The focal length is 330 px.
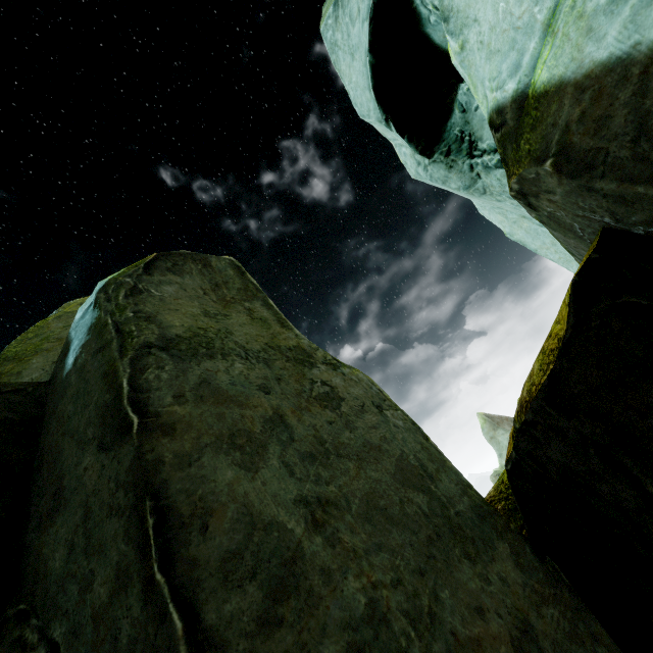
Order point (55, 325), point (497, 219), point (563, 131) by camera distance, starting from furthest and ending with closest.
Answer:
point (497, 219), point (55, 325), point (563, 131)

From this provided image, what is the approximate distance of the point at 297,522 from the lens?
103 centimetres

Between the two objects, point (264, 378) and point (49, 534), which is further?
point (264, 378)

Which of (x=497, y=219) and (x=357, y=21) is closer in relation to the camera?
(x=357, y=21)

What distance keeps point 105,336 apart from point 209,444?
834mm

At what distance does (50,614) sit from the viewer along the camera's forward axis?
0.94 m

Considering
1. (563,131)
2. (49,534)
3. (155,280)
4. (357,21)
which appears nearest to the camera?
(563,131)

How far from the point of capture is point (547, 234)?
10.9ft

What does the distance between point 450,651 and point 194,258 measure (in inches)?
97.0

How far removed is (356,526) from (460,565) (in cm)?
38

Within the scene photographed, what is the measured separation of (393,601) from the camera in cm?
95

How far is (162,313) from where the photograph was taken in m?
1.71

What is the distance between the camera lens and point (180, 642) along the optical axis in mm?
754

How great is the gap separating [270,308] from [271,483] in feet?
4.38

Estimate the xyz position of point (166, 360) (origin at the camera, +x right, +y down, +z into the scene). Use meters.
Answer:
(-0.66, 0.14, 1.35)

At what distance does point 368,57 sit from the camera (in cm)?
242

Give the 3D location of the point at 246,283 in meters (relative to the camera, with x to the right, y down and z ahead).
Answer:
(-0.59, -0.32, 2.41)

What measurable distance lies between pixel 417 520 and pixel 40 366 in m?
2.63

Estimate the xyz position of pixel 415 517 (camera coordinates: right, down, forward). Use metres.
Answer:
(0.33, 0.70, 1.20)

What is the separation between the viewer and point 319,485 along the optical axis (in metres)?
1.16

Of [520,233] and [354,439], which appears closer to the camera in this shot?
[354,439]

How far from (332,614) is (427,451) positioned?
2.75 ft

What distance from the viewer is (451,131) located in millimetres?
2689
